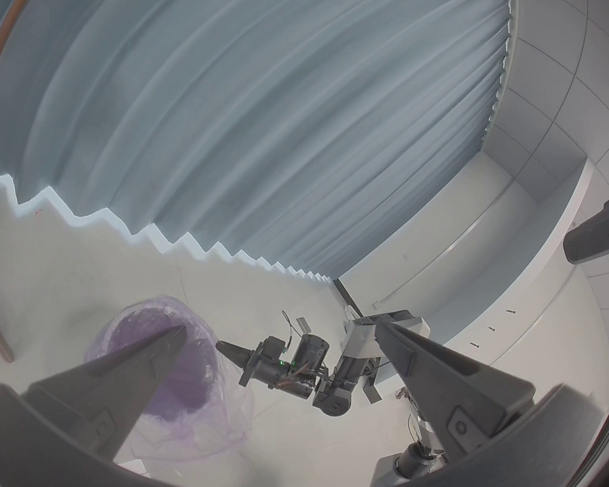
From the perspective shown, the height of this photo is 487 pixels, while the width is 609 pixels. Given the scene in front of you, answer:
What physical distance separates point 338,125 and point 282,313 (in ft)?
3.391

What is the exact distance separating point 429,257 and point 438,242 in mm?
221

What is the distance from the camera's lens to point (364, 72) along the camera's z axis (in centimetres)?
63.4

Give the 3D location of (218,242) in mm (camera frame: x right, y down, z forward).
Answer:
(-491, 1, 1090)

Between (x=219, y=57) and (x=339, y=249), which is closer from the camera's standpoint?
(x=219, y=57)

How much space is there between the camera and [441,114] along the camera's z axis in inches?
40.56

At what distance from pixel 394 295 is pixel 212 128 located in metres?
2.594

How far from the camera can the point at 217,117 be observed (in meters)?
0.460

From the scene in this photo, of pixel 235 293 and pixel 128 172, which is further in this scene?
pixel 235 293

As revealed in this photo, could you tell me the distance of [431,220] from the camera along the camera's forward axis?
2334mm

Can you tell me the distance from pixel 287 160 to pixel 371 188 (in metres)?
0.743

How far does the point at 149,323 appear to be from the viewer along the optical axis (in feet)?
1.066

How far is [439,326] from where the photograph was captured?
174.3cm

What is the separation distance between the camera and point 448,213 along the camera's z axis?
226.2 cm

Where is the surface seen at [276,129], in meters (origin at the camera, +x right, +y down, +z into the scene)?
(-0.084, -0.367, 0.591)

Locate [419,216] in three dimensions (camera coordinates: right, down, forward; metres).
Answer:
(1.453, -0.317, 2.383)

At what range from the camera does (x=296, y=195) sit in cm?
96.0

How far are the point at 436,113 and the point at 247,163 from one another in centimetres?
120.9

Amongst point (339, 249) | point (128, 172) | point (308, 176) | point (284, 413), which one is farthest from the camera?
point (339, 249)

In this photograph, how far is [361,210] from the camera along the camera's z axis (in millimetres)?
1484

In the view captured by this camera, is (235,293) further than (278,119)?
Yes

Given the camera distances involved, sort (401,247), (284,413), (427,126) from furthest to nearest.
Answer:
(401,247), (427,126), (284,413)

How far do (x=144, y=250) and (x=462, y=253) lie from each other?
3.001 metres
